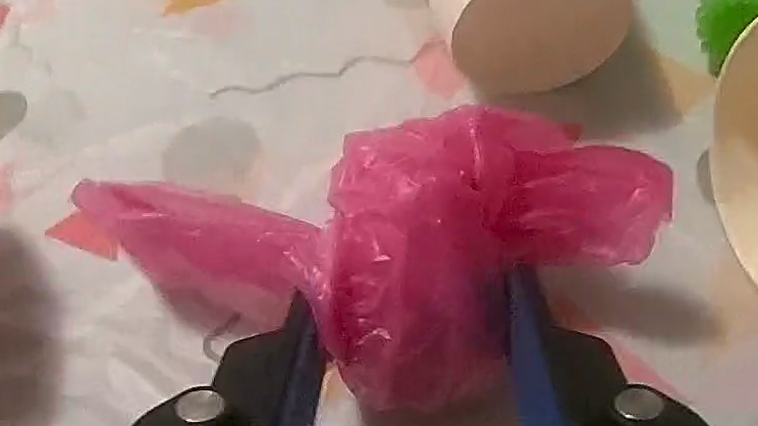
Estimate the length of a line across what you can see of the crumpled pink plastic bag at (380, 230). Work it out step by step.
Actual size ≈ 5.5 cm
Opposite edges: (361, 131), (417, 411)
Apparent size = sqrt((417 - 361)^2 + (411 - 131)^2) = 286 px
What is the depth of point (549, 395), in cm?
8.2
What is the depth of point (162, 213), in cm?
12.5
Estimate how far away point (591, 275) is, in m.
0.147
